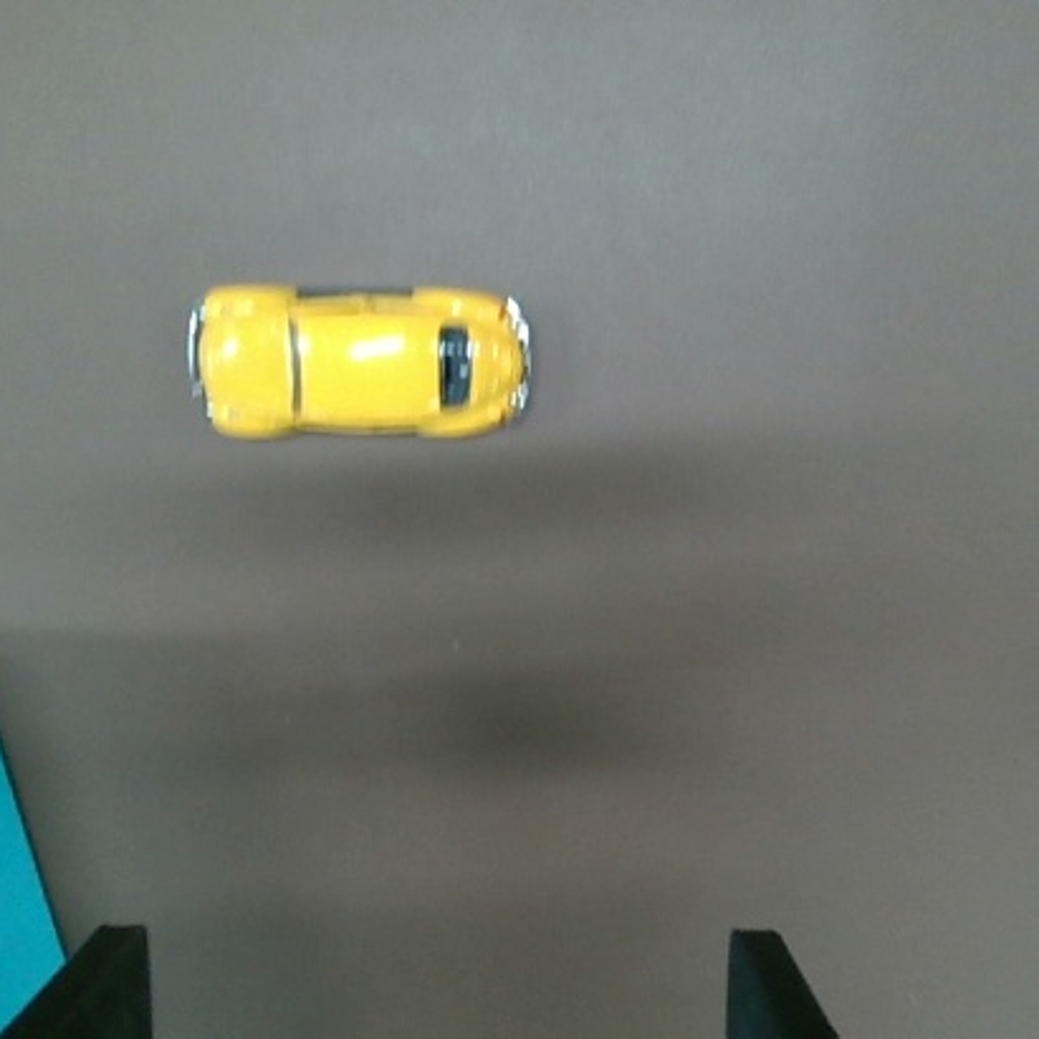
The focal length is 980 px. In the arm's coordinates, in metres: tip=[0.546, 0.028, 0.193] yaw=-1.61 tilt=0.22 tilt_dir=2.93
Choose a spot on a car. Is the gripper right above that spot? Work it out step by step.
Car: at (286, 360)
Spot straight below the gripper: (496, 586)
Gap right in the image ≈ -0.062 m
Gap up in the image ≈ 0.084 m
Image right, in the arm's axes = (cos(yaw), sin(yaw)) = (cos(-1.61), sin(-1.61)) = (-0.039, -0.999)
Image up, in the arm's axes = (-sin(yaw), cos(yaw)) = (0.999, -0.039)
Move = gap right * image right + gap up * image up = -0.062 * (-0.039, -0.999) + 0.084 * (0.999, -0.039) = (0.086, 0.059) m
New position = tip + move = (0.546, 0.028) + (0.086, 0.059) = (0.632, 0.087) m
Length of the move = sqrt(0.086^2 + 0.059^2) = 0.104 m
Lined up (within 0.02 m)? 0.104 >= 0.02, so no
